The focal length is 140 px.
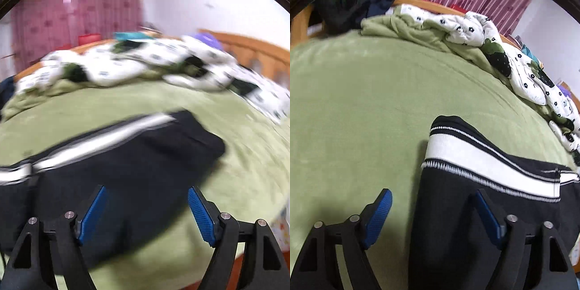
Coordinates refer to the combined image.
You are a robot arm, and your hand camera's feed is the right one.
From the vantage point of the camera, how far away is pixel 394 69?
27.2 cm

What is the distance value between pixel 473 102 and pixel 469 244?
0.281 metres

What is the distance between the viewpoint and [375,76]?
230mm

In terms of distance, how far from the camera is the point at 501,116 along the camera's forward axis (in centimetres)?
31.8

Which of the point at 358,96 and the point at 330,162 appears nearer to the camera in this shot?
the point at 330,162

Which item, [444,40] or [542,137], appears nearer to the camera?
[542,137]

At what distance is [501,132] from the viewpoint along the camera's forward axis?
269mm

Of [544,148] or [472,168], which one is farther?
[544,148]

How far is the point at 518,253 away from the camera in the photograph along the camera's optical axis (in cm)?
3.9

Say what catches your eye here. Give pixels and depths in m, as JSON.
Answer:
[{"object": "green fleece blanket", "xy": [346, 133], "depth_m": 0.140}, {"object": "crumpled white floral quilt", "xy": [525, 74], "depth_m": 0.543}]

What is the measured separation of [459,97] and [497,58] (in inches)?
18.16

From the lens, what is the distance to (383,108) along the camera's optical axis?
18.5 centimetres

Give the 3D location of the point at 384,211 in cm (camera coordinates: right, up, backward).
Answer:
(-3.7, -4.8, -8.9)

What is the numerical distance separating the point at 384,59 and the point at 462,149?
1.043 ft

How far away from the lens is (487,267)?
0.076m

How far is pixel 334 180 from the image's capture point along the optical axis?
10.4 centimetres

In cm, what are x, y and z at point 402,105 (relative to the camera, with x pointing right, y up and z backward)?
(-5.0, 6.2, -20.4)

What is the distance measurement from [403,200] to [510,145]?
233 millimetres
